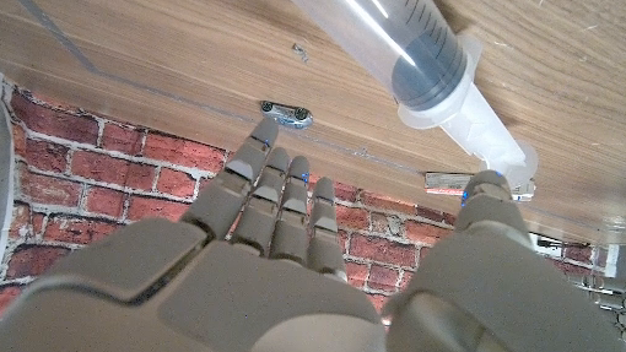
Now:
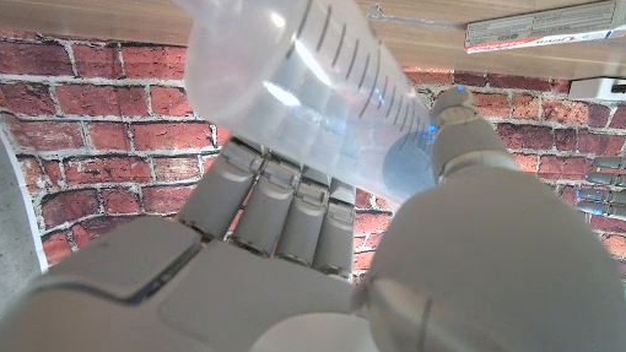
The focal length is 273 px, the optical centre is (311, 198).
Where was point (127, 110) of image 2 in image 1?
[131, 183]
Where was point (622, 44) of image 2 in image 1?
[538, 210]
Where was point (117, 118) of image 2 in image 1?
[119, 187]
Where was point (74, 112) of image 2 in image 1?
[81, 174]
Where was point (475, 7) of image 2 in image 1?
[431, 163]
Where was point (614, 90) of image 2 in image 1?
[539, 244]
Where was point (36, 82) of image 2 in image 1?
[59, 144]
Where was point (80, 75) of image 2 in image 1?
[101, 146]
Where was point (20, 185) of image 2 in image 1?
[2, 229]
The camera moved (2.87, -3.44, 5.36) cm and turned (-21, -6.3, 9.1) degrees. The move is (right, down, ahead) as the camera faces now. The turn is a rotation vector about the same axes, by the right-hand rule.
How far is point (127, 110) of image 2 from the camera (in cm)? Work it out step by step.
In image 1: (131, 183)
Lens distortion: small, but non-square pixels can throw off triangulation
Estimated depth ≈ 59.7 cm
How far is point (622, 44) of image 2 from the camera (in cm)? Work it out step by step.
In image 1: (538, 210)
Lens distortion: small, but non-square pixels can throw off triangulation
Estimated depth ≈ 42.3 cm
